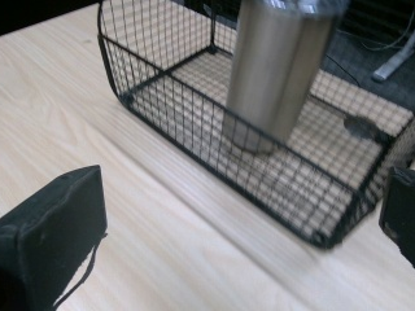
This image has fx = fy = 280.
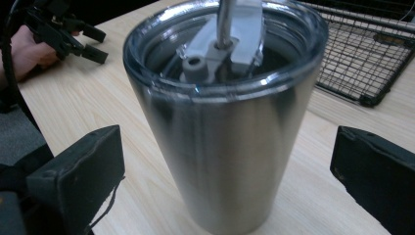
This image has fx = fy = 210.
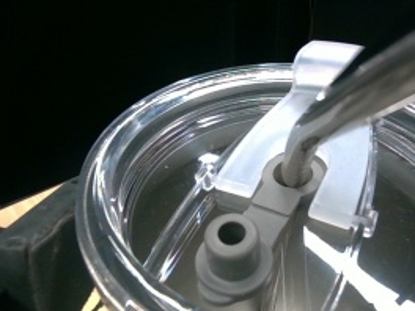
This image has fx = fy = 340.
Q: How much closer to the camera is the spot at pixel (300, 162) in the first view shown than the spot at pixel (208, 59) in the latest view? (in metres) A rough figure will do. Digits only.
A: 1.22
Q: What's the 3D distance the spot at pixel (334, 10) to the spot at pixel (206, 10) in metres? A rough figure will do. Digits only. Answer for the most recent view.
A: 0.57
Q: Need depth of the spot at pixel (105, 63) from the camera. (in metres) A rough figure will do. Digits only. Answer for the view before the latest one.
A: 0.40
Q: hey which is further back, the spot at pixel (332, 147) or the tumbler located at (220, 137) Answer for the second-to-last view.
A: spot at pixel (332, 147)
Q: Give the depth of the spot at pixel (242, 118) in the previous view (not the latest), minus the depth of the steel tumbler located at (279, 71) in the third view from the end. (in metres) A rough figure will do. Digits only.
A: -0.19
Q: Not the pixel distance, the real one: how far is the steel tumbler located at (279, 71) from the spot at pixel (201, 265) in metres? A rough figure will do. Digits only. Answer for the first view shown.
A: 0.20
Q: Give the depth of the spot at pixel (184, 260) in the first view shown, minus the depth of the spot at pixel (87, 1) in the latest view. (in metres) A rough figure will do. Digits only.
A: -0.88
